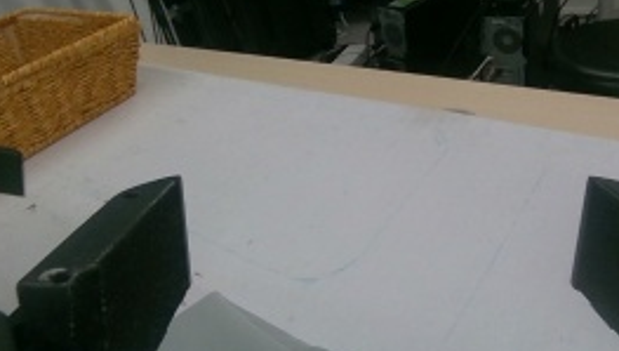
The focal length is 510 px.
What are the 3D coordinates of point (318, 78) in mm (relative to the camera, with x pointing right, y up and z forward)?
(11, 105, 557)

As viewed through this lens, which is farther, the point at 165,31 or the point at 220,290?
the point at 165,31

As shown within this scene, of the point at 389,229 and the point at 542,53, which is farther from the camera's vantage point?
the point at 542,53

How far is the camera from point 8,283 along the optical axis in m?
0.369

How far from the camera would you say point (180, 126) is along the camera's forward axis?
513 millimetres

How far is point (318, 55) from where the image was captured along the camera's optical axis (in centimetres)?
230.8

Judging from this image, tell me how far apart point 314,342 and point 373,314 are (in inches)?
1.35

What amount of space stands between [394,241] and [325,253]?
0.140 feet

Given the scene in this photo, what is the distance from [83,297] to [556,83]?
1.012m

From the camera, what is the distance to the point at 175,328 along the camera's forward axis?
0.294m

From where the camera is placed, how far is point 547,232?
288 mm

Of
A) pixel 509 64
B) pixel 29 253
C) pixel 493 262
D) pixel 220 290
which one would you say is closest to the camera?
pixel 493 262

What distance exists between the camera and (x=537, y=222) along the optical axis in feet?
0.969

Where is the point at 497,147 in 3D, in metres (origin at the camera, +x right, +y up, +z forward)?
(0.136, 0.020, 0.363)

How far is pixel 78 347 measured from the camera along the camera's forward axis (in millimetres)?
65

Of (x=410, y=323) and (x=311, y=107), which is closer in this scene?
(x=410, y=323)

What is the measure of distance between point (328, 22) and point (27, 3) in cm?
118.3

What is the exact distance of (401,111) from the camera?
1.427ft

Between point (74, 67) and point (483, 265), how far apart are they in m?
0.445

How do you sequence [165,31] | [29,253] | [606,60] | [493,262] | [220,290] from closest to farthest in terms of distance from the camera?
[493,262] → [220,290] → [29,253] → [606,60] → [165,31]

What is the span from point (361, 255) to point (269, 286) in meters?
0.058

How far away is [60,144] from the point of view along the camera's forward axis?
545mm

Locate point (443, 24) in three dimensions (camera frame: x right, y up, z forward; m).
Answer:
(0.444, 0.498, 1.669)
